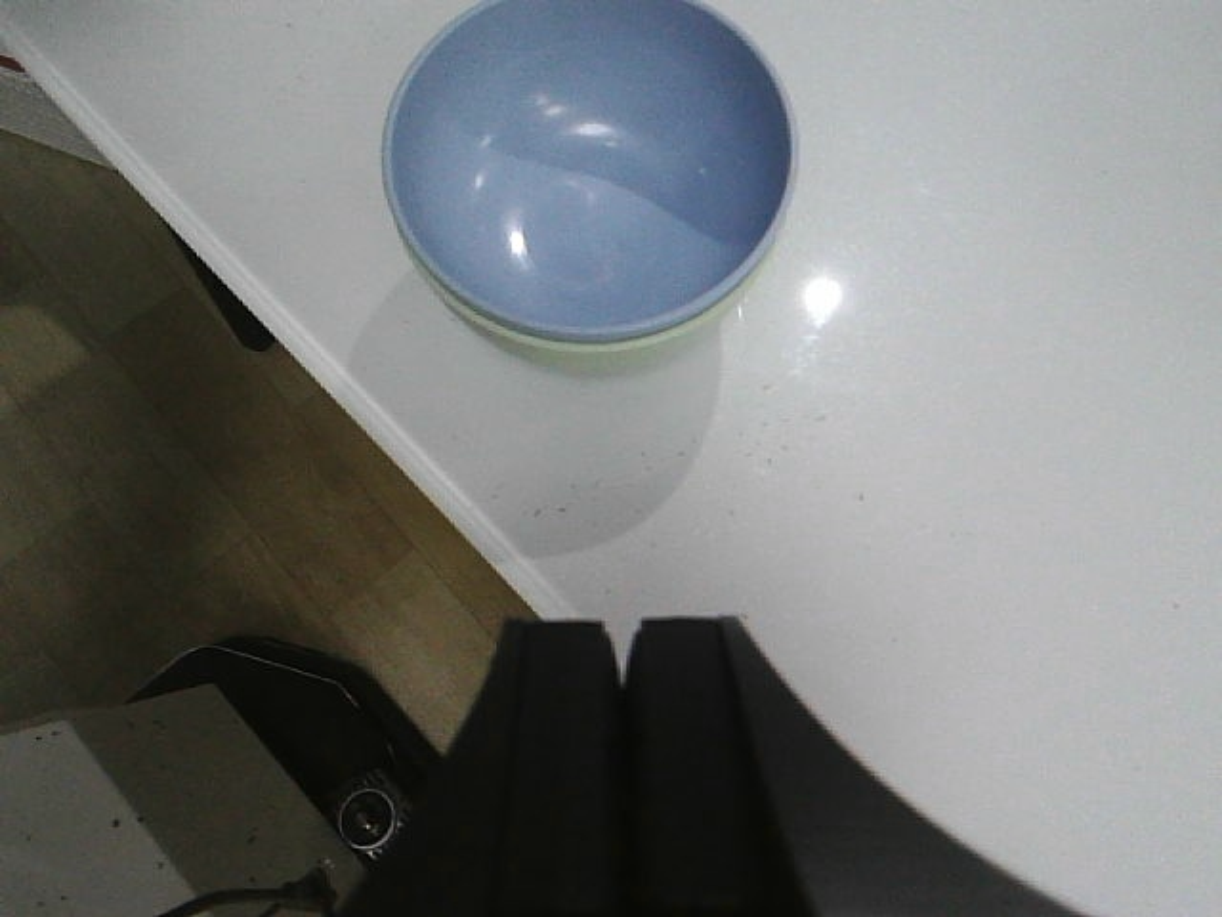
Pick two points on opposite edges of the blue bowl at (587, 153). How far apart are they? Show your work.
True size ≈ 13.1 cm
Edges: (384, 171), (791, 171)
Apparent size = 791 - 384 = 407 px
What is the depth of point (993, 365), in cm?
35.7
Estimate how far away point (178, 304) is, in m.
1.31
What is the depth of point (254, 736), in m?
0.92
